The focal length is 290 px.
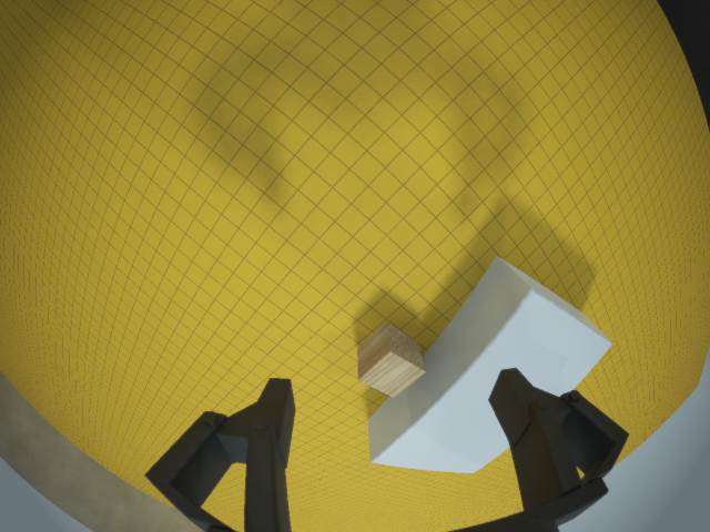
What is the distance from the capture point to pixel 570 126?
10.7cm

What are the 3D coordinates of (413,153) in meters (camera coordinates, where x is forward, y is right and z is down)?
(0.116, 0.025, -0.048)

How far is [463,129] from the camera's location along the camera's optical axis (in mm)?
111

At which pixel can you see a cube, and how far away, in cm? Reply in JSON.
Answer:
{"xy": [389, 360], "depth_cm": 13.1}

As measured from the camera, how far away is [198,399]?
0.596 ft

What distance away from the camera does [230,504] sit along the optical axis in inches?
11.48

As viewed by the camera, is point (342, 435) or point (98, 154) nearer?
point (98, 154)

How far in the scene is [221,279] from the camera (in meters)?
0.140

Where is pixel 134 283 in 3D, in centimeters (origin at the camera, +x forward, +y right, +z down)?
(14.0, -13.4, 1.0)

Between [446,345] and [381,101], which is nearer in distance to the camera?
[381,101]

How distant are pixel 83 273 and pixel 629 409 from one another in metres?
0.597

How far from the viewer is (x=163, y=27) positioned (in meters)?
0.084

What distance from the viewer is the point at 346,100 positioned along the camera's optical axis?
10.6 cm

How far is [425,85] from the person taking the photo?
10.4 cm

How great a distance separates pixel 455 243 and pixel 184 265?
139mm

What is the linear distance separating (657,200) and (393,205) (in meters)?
0.196

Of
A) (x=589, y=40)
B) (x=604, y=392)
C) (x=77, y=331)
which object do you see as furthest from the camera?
(x=604, y=392)

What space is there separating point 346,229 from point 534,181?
96mm

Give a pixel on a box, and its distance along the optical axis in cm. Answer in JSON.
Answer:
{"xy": [470, 366], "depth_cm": 11.9}
